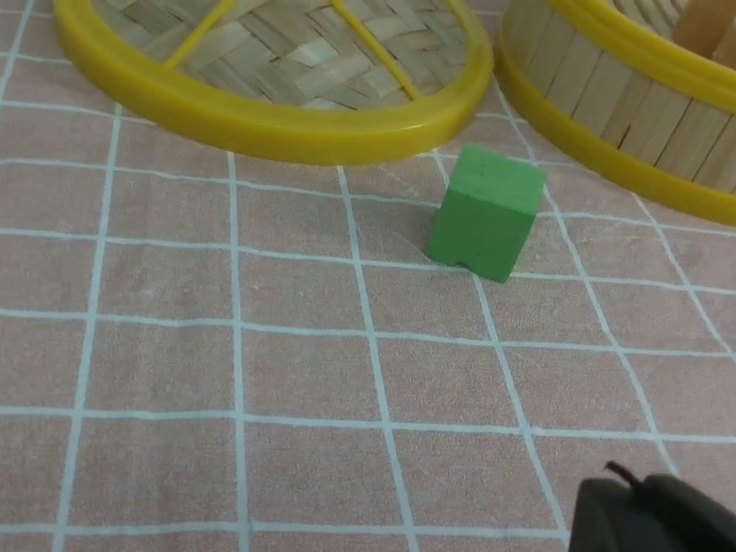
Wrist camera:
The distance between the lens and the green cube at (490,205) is 11.8 inches.
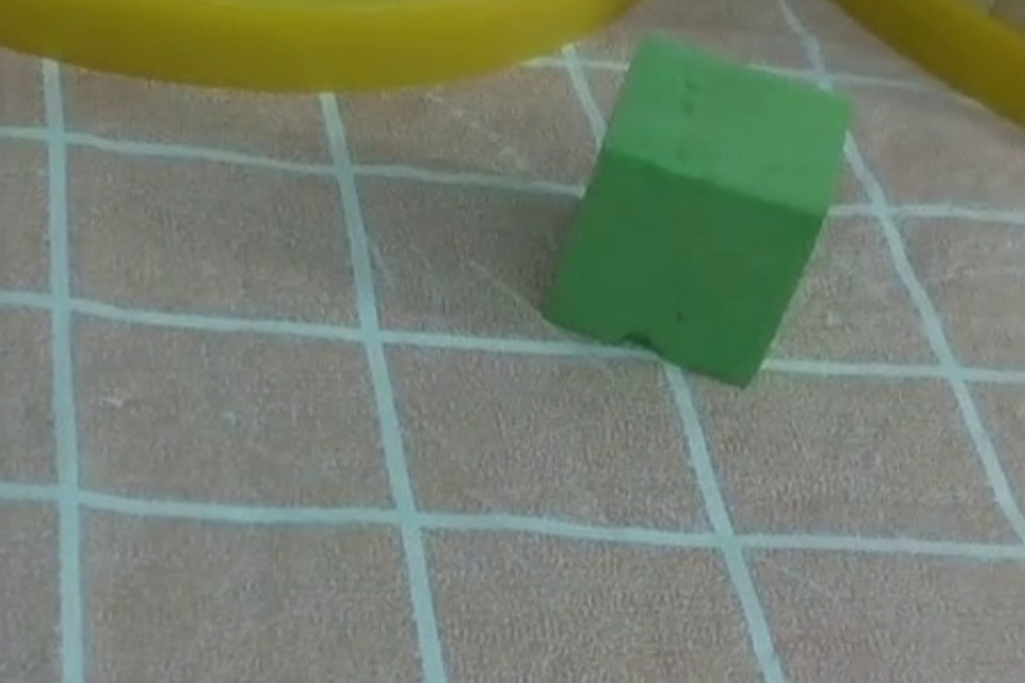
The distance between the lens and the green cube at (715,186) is 11.8 inches.
